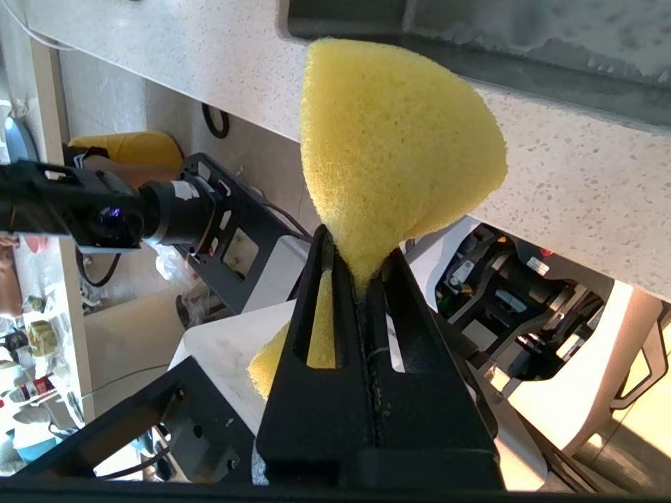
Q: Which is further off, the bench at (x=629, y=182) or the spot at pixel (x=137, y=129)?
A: the spot at pixel (x=137, y=129)
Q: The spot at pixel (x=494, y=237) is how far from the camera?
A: roughly 108.3 centimeters
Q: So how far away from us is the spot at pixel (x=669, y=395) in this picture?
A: roughly 112.1 centimeters
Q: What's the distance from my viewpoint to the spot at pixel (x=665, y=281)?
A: roughly 30.8 centimeters
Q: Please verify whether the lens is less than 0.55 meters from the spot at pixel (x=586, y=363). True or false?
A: false
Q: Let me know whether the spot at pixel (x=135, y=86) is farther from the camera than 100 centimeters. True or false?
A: true
